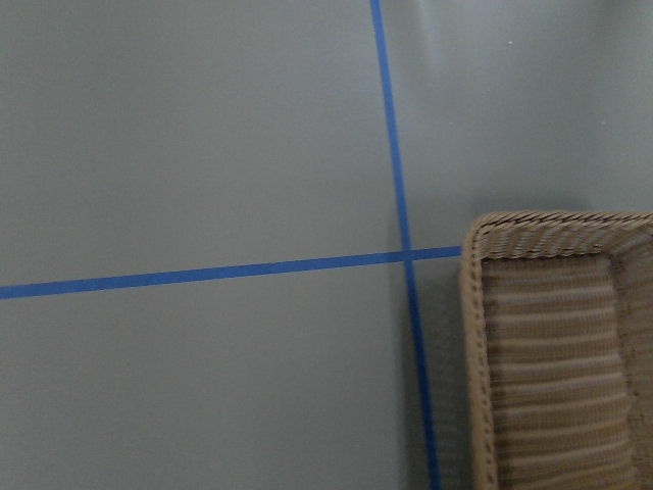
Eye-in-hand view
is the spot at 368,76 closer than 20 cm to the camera no
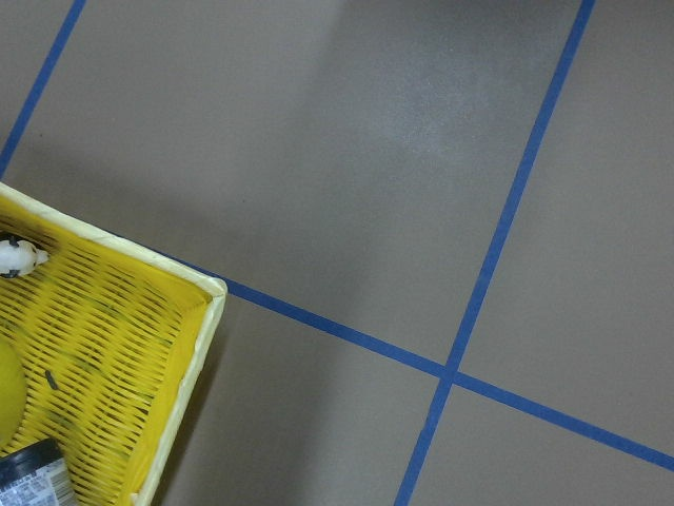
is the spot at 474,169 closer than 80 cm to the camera yes
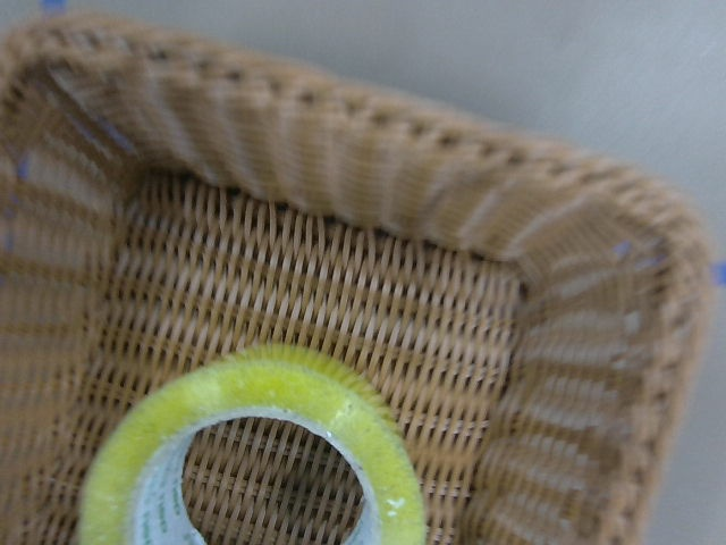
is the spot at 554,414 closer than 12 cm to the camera no
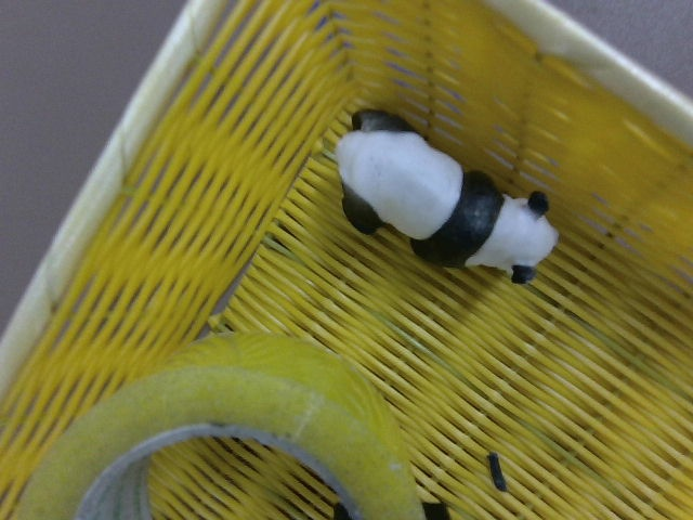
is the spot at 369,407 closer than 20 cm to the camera yes
